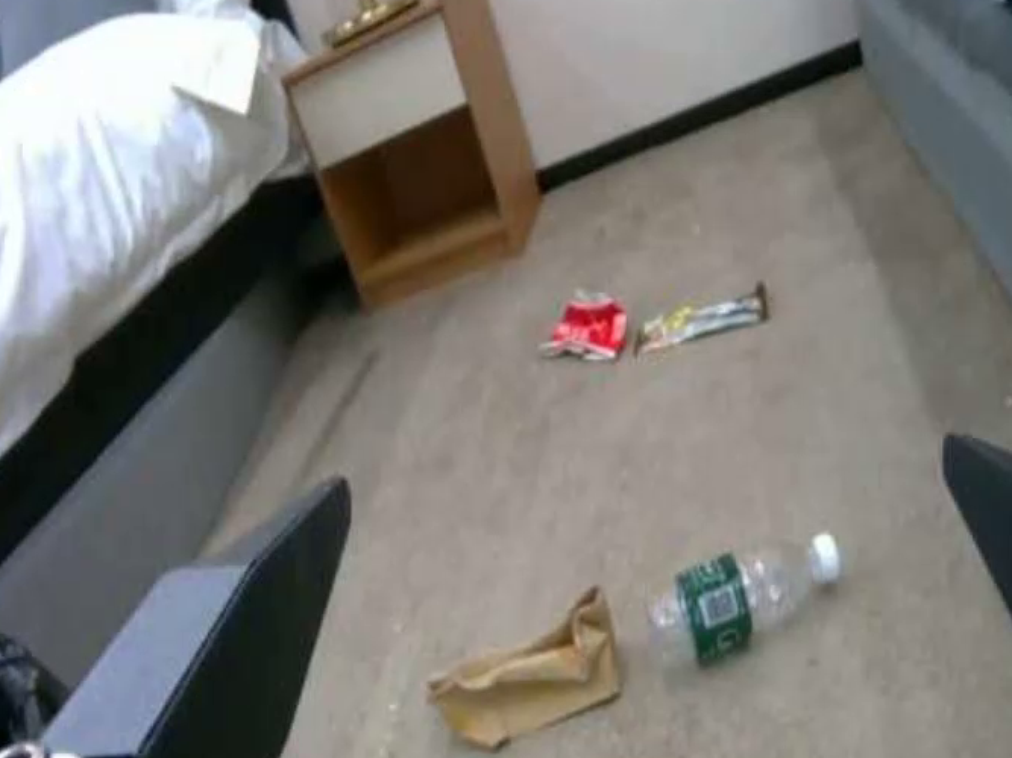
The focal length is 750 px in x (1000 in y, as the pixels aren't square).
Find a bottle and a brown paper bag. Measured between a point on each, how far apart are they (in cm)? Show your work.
Bottle: at (729, 596), depth ≈ 66.1 cm
Brown paper bag: at (501, 695), depth ≈ 70.4 cm
Gap in the image plane ≈ 22.0 cm
Depth gap = 70.4 − 66.1 = 4.3 cm
Distance = √(gap in the image plane² + depth gap²) = √(22.0² + 4.3²) = 22.4 cm
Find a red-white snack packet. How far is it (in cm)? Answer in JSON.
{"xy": [592, 320], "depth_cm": 123.6}
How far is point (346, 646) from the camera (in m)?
0.905
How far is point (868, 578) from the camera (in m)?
0.691
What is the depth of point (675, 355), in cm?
111.8
